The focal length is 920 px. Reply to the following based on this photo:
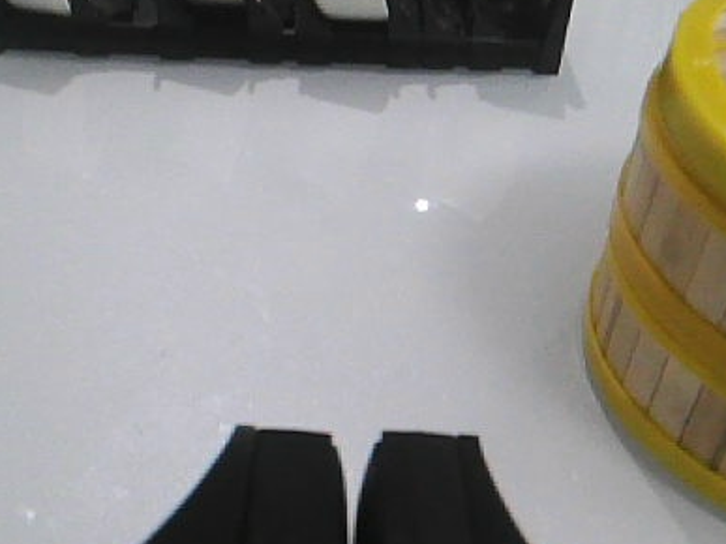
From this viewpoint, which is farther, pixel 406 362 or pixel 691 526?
pixel 406 362

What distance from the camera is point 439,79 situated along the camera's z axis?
25.11 inches

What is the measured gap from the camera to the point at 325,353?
435 mm

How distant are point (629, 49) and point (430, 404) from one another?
0.387 metres

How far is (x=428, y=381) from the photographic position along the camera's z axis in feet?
1.392

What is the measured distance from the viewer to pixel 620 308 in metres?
0.399

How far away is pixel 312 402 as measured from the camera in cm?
41.2

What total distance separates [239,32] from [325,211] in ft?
0.587

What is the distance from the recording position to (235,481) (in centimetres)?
10.2

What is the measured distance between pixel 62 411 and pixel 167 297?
0.083 meters

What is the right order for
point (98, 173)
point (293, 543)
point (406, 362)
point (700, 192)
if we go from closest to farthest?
point (293, 543)
point (700, 192)
point (406, 362)
point (98, 173)

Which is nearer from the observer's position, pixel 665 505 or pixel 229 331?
pixel 665 505

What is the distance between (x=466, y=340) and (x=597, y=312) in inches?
2.49

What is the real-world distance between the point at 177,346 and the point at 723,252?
0.243m

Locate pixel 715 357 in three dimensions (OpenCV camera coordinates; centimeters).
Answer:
(13.2, 3.2, 34.7)

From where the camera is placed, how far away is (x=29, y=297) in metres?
0.452

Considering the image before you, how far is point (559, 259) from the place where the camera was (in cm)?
49.8

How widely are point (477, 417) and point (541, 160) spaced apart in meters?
0.218

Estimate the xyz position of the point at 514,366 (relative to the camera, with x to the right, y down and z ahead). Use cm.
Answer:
(7.2, 4.5, 43.5)

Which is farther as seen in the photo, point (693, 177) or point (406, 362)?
point (406, 362)

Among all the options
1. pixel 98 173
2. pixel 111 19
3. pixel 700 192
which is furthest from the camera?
pixel 111 19

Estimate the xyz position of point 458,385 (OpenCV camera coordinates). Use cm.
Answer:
(4.4, 5.2, 42.4)

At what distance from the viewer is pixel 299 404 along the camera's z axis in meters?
0.410
